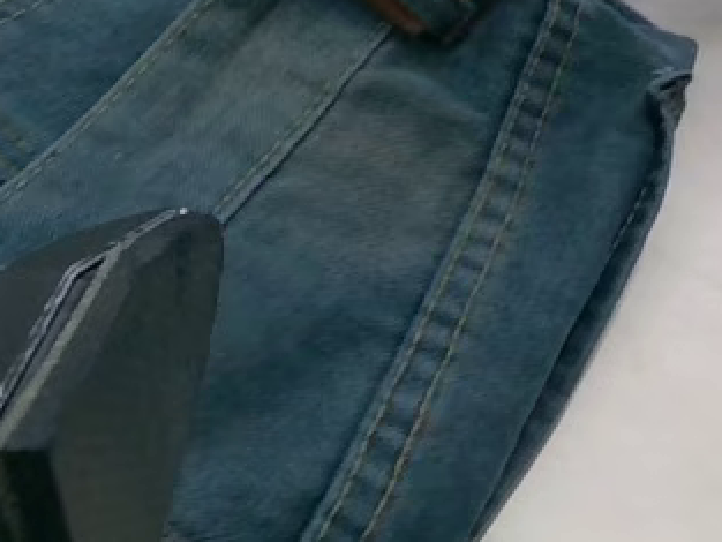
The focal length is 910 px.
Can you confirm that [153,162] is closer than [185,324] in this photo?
No

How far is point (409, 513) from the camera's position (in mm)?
178

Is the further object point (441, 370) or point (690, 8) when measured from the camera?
point (690, 8)

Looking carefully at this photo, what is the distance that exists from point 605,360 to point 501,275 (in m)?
0.033

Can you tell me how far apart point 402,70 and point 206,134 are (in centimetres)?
5.6

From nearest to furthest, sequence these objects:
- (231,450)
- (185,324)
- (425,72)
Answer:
(185,324)
(231,450)
(425,72)

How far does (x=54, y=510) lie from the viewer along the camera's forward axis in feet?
0.213

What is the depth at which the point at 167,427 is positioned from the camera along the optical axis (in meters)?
0.088

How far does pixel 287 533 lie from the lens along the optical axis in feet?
0.554

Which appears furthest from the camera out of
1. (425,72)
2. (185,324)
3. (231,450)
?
(425,72)

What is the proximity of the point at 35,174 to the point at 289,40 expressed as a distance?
0.241ft

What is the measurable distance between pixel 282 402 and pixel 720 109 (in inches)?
6.65

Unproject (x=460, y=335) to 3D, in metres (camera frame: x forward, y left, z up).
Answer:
(0.203, -0.022, -0.014)

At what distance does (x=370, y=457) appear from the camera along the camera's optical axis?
0.183 metres

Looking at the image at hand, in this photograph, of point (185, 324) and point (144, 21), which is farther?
point (144, 21)

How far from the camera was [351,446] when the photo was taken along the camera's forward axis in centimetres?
18.3

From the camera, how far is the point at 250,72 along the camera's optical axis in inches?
8.80

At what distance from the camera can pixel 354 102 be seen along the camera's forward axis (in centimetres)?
22.7

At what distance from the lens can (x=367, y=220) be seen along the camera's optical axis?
0.213 metres

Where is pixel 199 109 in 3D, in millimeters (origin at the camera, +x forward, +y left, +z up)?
(214, 37, 38)

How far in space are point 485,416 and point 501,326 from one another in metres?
0.022

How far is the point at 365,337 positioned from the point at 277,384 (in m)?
0.022

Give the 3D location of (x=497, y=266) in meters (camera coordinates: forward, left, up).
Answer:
(0.214, -0.032, 0.001)
